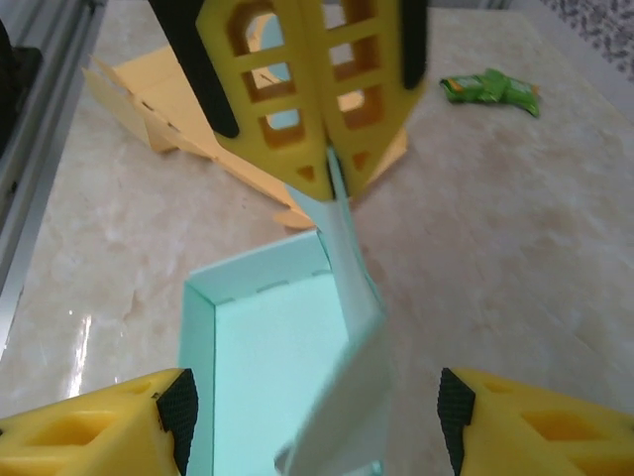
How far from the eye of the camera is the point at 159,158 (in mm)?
394

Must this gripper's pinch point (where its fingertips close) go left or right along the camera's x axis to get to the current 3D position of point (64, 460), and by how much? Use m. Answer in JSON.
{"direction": "left", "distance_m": 0.038}

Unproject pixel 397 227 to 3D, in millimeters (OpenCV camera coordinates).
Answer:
(77, -14, 374)

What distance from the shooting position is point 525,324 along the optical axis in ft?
1.067

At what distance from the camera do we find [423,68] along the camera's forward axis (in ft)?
0.283

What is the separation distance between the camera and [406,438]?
26.4 cm

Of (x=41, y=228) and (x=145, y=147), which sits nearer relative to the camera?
(x=41, y=228)

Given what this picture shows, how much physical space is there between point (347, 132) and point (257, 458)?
218 mm

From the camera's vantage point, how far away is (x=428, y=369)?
294mm

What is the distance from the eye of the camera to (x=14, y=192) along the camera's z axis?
35.5 cm

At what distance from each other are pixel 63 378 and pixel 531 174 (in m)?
0.485

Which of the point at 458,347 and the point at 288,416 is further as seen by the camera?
the point at 458,347

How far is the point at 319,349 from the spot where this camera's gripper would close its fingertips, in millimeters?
181

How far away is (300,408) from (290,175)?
0.194 metres

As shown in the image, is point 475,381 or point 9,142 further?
point 9,142

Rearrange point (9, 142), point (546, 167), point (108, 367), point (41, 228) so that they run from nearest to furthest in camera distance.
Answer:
1. point (108, 367)
2. point (41, 228)
3. point (9, 142)
4. point (546, 167)

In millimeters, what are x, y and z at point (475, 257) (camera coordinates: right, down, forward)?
(148, 14, 362)

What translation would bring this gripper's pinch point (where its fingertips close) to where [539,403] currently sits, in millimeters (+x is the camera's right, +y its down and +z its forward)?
(40, -6, -22)

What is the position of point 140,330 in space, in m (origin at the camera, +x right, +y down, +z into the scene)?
(-0.132, 0.066, 0.288)

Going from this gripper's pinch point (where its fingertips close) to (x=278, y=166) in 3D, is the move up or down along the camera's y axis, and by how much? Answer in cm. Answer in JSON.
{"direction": "up", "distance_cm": 5.5}

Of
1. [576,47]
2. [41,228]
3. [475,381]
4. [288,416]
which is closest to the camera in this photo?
[475,381]

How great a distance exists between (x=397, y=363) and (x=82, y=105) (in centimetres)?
42.6

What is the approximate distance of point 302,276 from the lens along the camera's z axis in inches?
11.62

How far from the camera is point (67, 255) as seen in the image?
1.046ft

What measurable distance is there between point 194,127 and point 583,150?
467 mm

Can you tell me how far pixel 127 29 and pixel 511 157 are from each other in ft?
1.760

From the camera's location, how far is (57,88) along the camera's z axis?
0.455 metres
